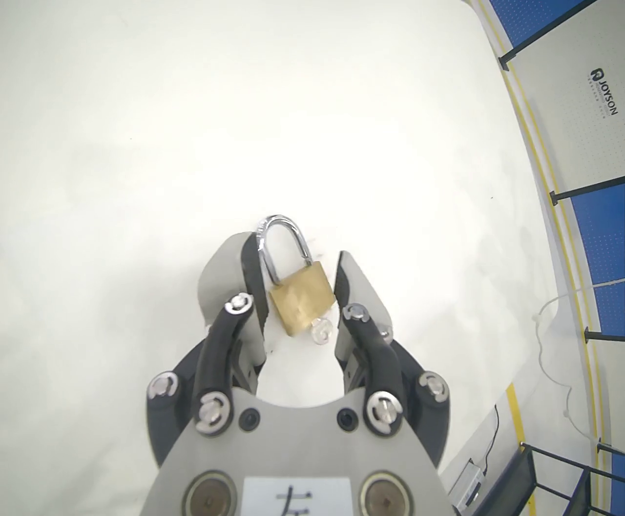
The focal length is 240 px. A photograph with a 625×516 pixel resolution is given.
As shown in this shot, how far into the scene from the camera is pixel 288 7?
0.631 ft

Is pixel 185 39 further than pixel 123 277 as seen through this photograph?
Yes

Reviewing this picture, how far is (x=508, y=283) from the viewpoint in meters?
0.321

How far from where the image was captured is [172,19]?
0.487ft

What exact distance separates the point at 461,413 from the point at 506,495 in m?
2.042

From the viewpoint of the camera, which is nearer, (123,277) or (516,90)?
(123,277)

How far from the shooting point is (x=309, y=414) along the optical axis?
2.43 inches

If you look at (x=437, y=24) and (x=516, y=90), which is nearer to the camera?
(x=437, y=24)

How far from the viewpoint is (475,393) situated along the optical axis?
0.270 meters

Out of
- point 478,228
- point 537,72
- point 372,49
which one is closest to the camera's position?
point 372,49

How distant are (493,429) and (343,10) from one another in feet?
6.853

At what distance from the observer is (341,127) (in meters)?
0.204

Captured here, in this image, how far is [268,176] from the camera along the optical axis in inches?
6.70

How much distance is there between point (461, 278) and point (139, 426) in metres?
0.320

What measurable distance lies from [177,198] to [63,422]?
0.136 meters

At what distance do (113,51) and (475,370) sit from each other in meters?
0.442

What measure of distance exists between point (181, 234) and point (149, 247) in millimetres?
19

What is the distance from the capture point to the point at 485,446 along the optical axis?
130.5cm

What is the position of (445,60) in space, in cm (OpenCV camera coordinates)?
(19.3, -26.9, 29.7)

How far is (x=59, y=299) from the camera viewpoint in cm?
11.4

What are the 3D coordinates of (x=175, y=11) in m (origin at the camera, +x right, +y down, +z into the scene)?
(-0.091, -0.174, 0.149)

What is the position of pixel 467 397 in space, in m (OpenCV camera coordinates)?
(0.191, 0.162, 0.261)

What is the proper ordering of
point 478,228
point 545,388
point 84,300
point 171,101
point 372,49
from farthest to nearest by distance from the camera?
1. point 545,388
2. point 478,228
3. point 372,49
4. point 171,101
5. point 84,300
